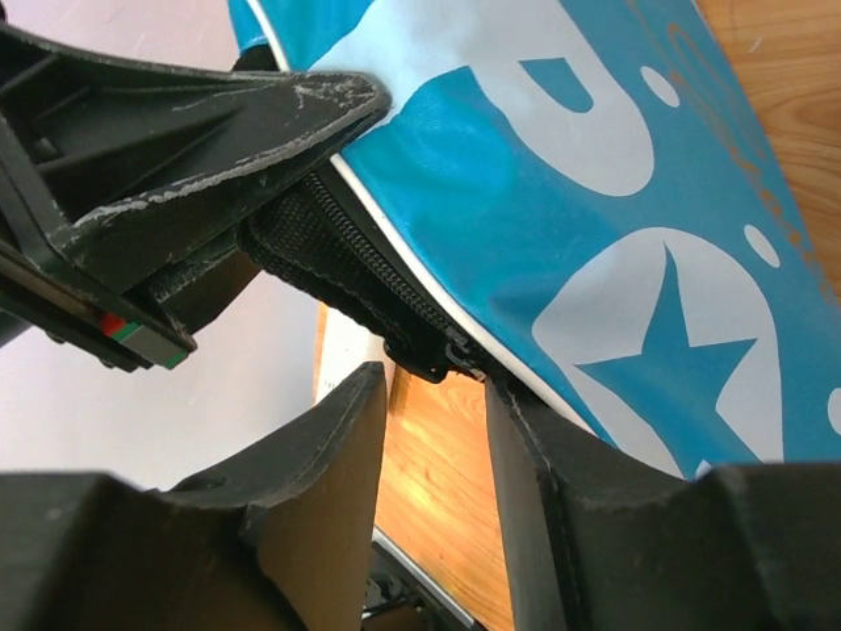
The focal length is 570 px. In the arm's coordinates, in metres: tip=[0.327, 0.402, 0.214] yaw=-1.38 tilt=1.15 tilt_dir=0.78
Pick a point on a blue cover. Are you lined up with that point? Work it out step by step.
Blue cover: at (565, 178)
Spot straight below the gripper: (755, 343)
Offset right in the image ≈ 0.028 m (as if seen from straight overhead; perspective puts the point's pixel left of the landing spot)
Offset up in the image ≈ 0.052 m
Image right, in the arm's axes = (cos(yaw), sin(yaw)) = (cos(-1.38), sin(-1.38)) = (0.190, -0.982)
Image up, in the arm's axes = (-sin(yaw), cos(yaw)) = (0.982, 0.190)
Move = offset right · image right + offset up · image up = 0.028 · (0.190, -0.982) + 0.052 · (0.982, 0.190) = (0.056, -0.018) m
Target = tip + move = (0.327, 0.402) + (0.056, -0.018) = (0.383, 0.384) m
Distance to move = √(0.056² + (-0.018)²) = 0.059 m
Lined up (within 0.02 m)? 0.059 ≥ 0.02, so no
